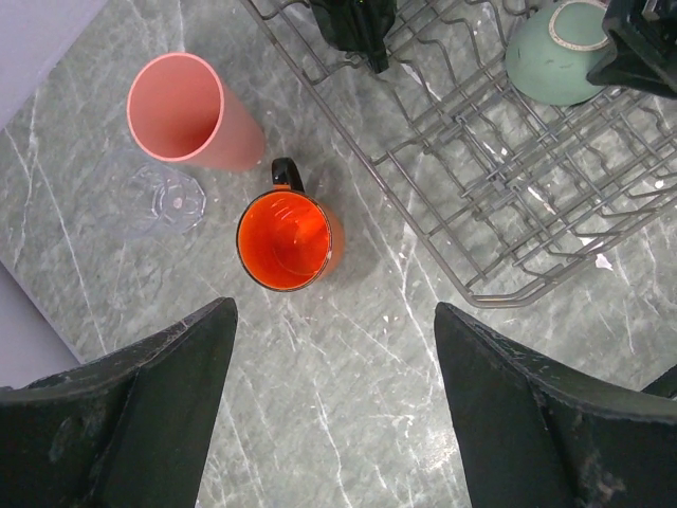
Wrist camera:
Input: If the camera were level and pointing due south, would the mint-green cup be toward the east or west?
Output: west
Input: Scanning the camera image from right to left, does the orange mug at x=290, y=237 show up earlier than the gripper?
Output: no
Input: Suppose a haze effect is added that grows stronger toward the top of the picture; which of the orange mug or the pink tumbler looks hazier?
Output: the pink tumbler
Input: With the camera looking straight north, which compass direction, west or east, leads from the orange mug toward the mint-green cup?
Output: east
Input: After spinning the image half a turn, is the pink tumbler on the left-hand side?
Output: no
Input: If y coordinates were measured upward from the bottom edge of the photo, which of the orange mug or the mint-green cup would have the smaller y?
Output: the orange mug
